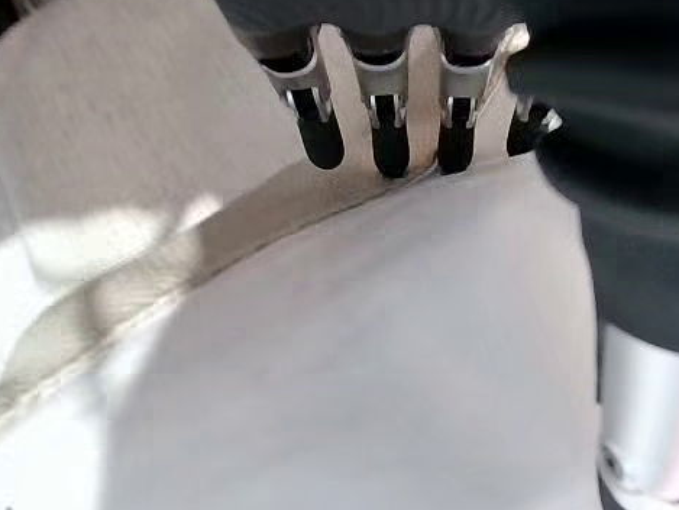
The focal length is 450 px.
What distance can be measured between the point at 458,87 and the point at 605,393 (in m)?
0.112

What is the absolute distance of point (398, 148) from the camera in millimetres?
192

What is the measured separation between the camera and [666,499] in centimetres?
7.5

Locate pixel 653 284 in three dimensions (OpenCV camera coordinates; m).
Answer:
(0.045, 0.004, 0.060)

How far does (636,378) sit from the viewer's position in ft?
0.227

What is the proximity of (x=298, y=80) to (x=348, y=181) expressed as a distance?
0.281 ft

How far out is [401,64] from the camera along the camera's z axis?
0.150m

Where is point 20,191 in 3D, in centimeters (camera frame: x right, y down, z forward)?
(-17.9, -3.5, 28.6)

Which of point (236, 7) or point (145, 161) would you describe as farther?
point (145, 161)

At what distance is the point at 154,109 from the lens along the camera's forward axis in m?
0.283

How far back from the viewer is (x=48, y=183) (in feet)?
0.927

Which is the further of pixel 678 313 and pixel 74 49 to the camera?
pixel 74 49

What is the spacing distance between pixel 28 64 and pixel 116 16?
0.202 feet

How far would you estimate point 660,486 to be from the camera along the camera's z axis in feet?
0.245

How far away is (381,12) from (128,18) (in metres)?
0.294

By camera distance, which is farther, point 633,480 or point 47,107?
point 47,107

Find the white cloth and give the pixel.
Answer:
(356, 416)

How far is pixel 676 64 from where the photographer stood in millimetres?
46
